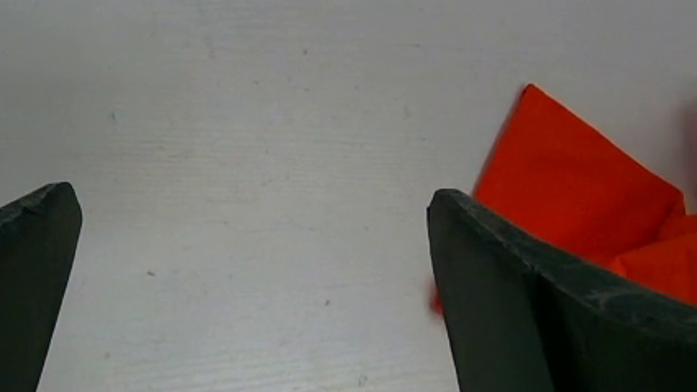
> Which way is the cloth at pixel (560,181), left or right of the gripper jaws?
right
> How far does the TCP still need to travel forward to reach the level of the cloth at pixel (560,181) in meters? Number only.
0.145
